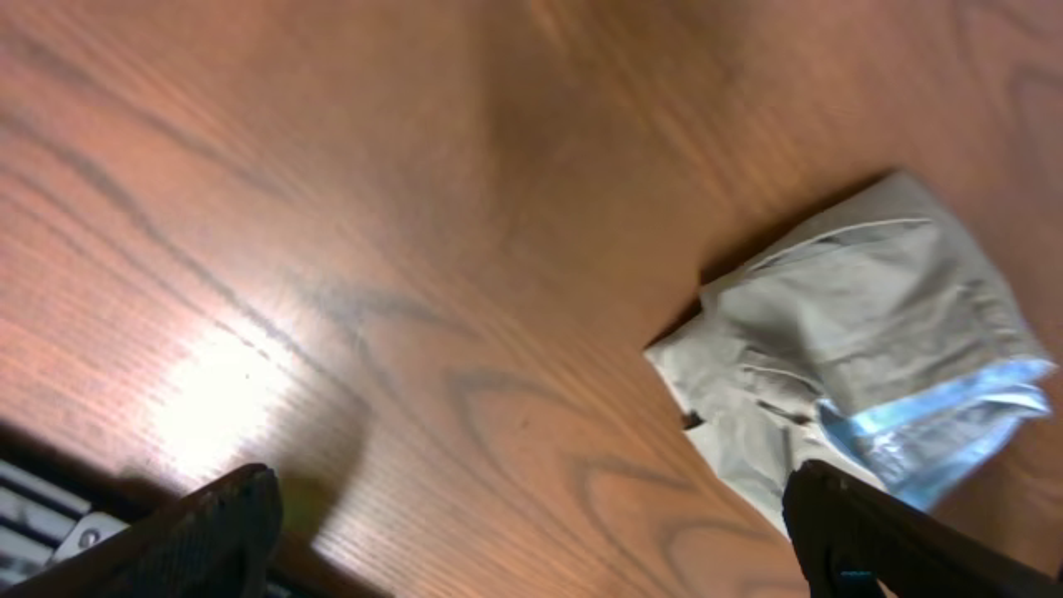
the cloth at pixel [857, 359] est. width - 216mm
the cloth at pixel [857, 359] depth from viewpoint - 332mm
